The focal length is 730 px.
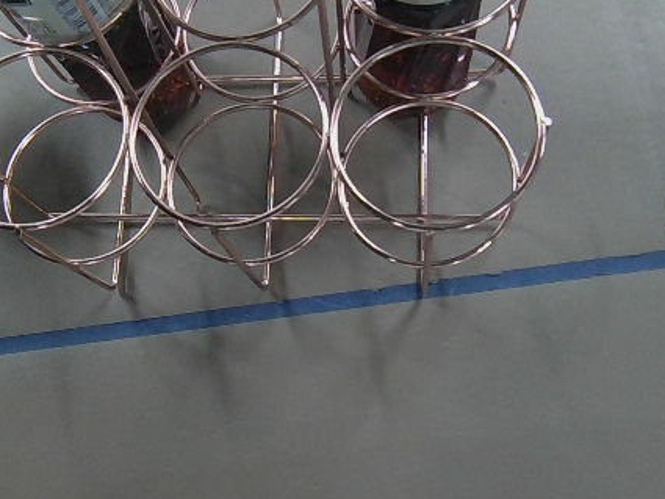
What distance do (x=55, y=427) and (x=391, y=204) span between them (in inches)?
8.94

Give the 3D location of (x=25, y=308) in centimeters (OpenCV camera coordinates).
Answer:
(-17.9, 3.5, 41.6)

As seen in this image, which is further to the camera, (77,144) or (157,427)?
(77,144)

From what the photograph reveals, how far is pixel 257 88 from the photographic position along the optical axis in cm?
44.5

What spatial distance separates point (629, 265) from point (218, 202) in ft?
0.756

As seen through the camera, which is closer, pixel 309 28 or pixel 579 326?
pixel 579 326

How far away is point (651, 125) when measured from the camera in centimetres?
41.9

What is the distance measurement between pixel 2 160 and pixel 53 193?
42 mm

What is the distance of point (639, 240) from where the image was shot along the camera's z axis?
0.401 m

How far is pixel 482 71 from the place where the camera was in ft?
1.416

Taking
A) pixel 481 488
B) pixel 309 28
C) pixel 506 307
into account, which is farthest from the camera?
pixel 309 28

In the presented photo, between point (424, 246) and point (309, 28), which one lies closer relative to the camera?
point (424, 246)

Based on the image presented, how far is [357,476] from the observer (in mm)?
378

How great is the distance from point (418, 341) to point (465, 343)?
25 mm

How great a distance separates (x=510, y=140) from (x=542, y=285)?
0.282 ft

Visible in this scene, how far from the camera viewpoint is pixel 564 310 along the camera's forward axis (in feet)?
1.292

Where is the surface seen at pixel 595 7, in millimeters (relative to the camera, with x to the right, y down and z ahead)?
(154, -142, 442)

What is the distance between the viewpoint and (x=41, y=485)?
0.388 meters

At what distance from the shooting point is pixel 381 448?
1.249 ft

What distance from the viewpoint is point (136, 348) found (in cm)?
40.5

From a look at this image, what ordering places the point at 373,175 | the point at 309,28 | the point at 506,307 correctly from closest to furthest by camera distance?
the point at 506,307 < the point at 373,175 < the point at 309,28

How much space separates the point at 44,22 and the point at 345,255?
192 millimetres

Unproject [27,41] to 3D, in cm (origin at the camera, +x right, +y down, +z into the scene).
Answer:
(-14.5, -9.9, 34.4)
